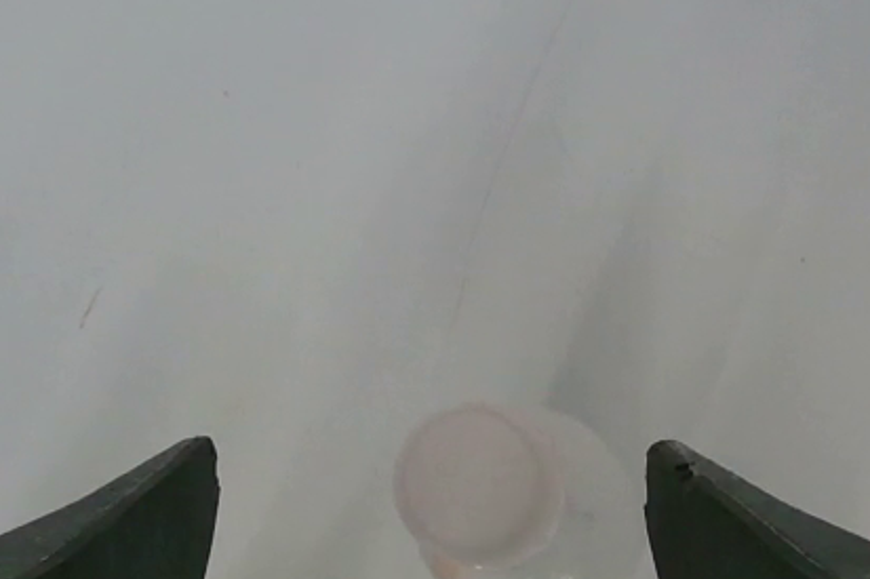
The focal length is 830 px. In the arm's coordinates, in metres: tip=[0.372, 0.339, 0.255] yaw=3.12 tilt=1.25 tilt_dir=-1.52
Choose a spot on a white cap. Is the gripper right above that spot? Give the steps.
White cap: at (479, 478)
Spot straight below the gripper: (447, 474)
Error right in the picture ≈ 0.006 m
Error up in the picture ≈ -0.002 m
Picture right, in the arm's axes = (cos(yaw), sin(yaw)) = (cos(3.12), sin(3.12)) = (-1.000, 0.022)
Picture up, in the arm's axes = (-sin(yaw), cos(yaw)) = (-0.022, -1.000)
Move = error right * picture right + error up * picture up = 0.006 * (-1.000, 0.022) + (-0.002) * (-0.022, -1.000) = (-0.006, 0.002) m
Goal = tip + move = (0.372, 0.339) + (-0.006, 0.002) = (0.366, 0.341) m
Length of the move = sqrt((-0.006)^2 + 0.002^2) = 0.006 m
Lined up (within 0.02 m)? 0.006 < 0.02, so yes
